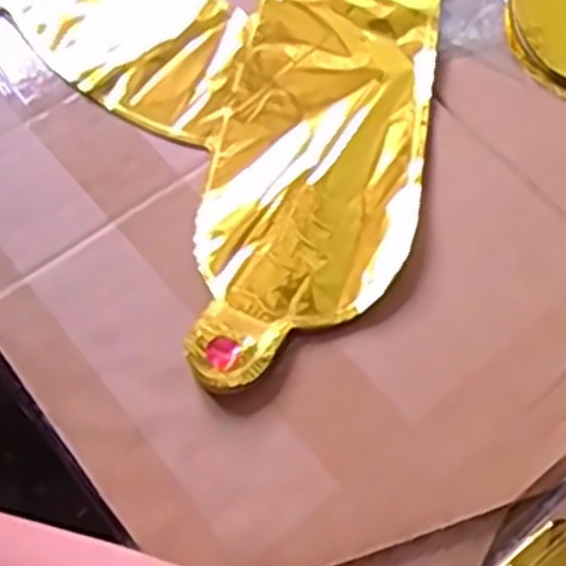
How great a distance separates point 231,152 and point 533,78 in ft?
0.560

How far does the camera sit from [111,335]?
1.485ft

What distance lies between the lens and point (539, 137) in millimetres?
493

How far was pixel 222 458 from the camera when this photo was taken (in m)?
0.420

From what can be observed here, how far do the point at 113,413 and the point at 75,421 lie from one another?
1.7 cm

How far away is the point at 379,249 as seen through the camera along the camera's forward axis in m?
0.441

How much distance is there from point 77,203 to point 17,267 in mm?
43

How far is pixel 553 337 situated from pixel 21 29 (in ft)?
1.149

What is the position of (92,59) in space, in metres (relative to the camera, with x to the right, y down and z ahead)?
(-0.106, -0.125, 0.542)

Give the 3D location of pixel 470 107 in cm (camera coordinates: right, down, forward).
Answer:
(10.1, -9.5, 50.4)

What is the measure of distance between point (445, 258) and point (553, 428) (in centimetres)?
9.5

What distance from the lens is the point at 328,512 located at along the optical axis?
1.314 feet

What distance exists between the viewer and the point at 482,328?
0.431 m

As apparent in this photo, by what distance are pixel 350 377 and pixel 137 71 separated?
219 mm

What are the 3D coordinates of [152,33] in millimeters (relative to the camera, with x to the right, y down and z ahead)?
(-73, -141, 543)

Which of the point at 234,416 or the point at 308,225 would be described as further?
the point at 308,225

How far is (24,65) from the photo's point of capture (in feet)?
1.821

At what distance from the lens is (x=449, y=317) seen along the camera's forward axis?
17.22 inches

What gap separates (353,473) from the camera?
40.7cm
